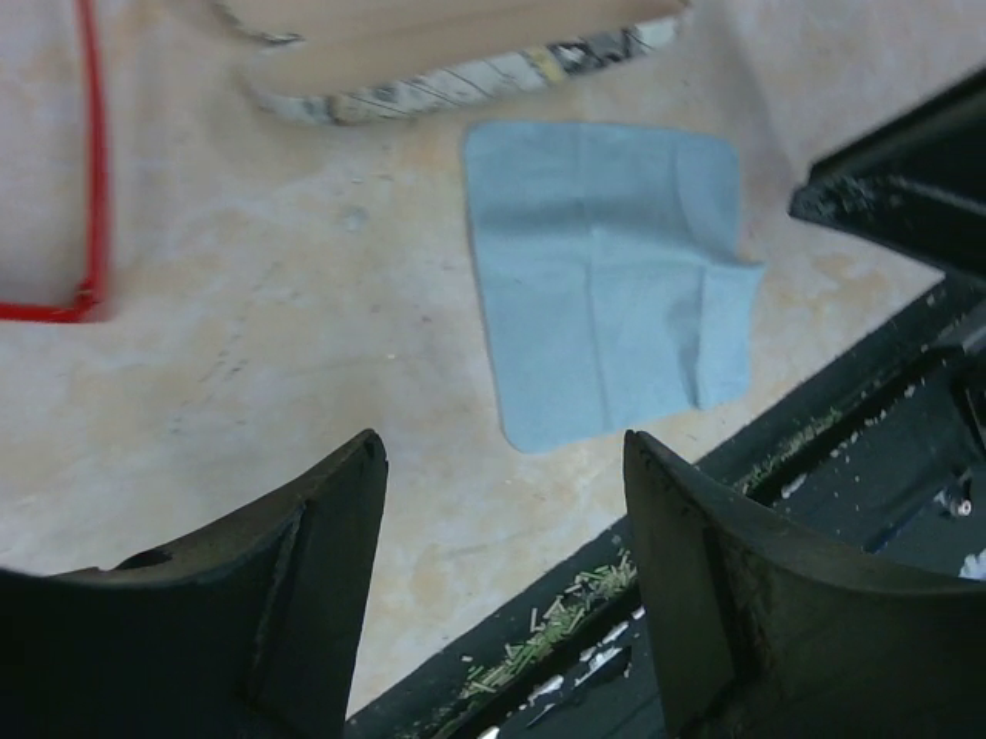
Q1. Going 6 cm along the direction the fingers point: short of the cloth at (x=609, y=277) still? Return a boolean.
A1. True

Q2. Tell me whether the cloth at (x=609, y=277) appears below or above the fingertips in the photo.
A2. Above

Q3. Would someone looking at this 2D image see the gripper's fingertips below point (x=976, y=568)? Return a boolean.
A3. False

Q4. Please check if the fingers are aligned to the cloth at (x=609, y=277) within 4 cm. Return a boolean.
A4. False

